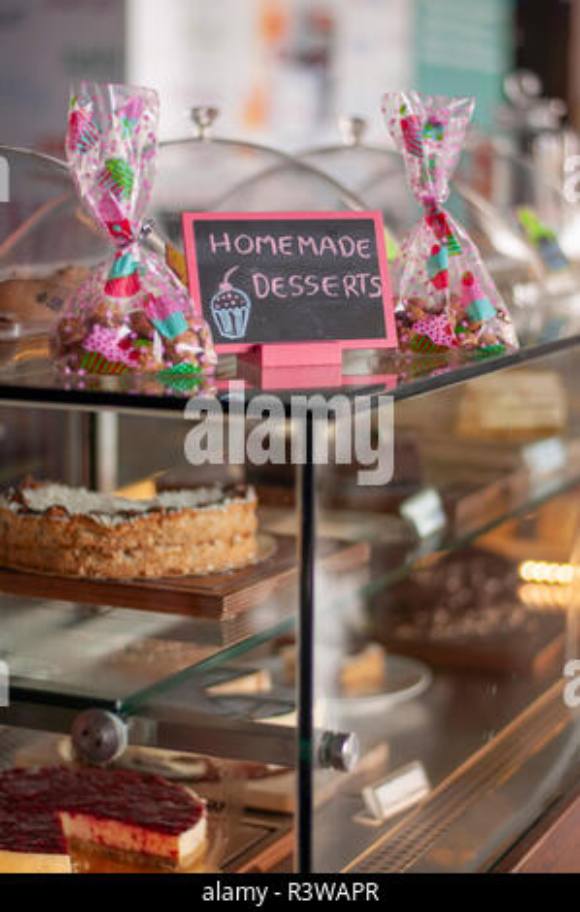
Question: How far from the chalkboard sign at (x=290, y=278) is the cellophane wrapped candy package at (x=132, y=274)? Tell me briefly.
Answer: Straight line: 0.13 m.

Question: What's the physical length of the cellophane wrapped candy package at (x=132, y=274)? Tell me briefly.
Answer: 0.23 m or so.

